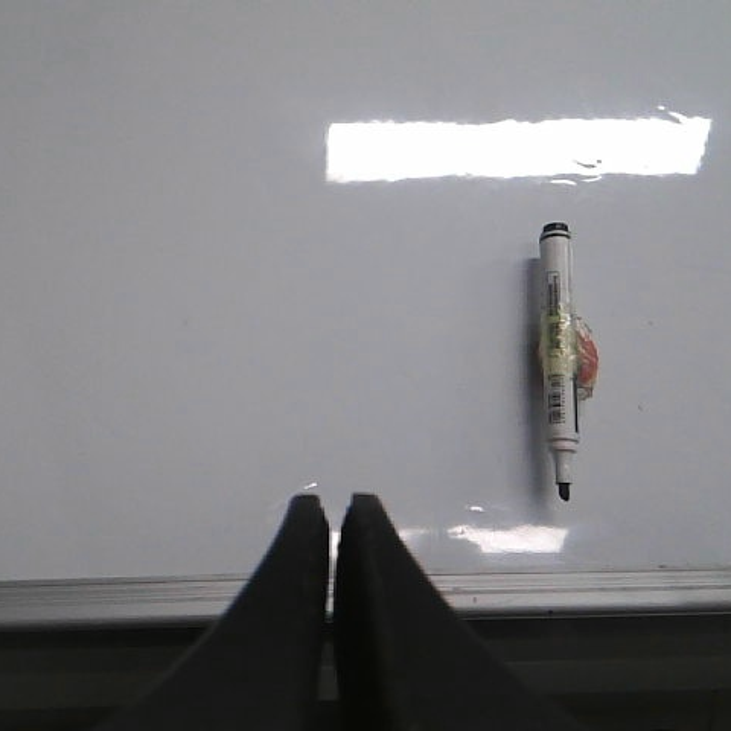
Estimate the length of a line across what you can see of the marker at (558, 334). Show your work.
True size ≈ 13.5 cm
Opposite edges: (556, 222), (561, 497)
Apparent size = √((561 − 556)² + (497 − 222)²) = 275 px
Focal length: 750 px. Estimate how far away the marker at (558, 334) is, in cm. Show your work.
Depth = focal length × true size / apparent size = 750 × 13.5 / 275 = 36.8 cm
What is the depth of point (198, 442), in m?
0.350
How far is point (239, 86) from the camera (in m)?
0.421
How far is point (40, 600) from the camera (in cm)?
32.2
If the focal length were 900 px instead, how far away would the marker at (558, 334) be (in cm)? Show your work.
Depth = focal length × true size / apparent size = 900 × 13.5 / 275 = 44.2 cm
